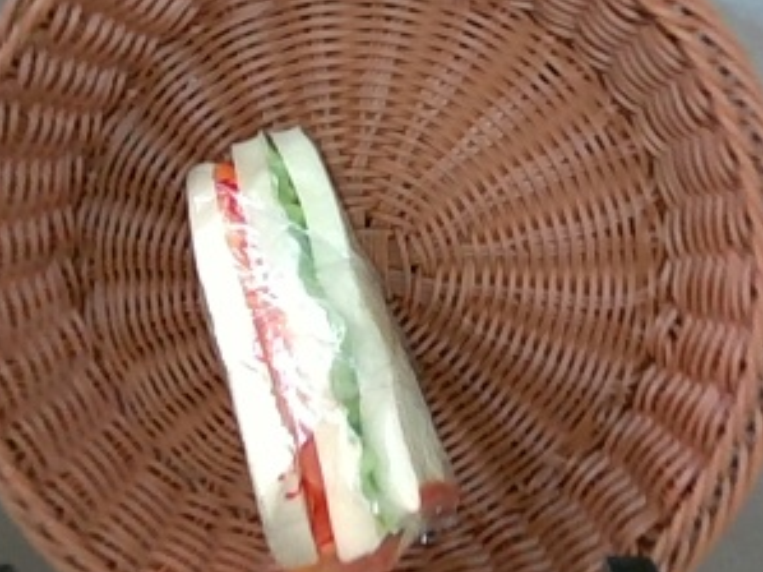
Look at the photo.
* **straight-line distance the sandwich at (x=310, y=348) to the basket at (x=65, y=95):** 0.135 metres
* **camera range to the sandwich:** 0.294 metres
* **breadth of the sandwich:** 0.052 metres
